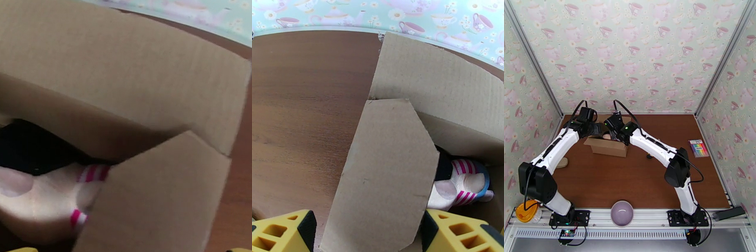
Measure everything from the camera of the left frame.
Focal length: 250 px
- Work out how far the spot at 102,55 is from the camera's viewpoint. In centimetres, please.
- 15.1 centimetres
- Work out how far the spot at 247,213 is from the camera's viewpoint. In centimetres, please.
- 28.7 centimetres
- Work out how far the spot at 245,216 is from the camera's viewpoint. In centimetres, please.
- 28.6 centimetres
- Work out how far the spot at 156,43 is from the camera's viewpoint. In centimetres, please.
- 15.3 centimetres
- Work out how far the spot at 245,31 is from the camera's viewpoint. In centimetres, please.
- 40.8 centimetres
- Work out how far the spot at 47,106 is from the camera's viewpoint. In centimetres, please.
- 16.4 centimetres
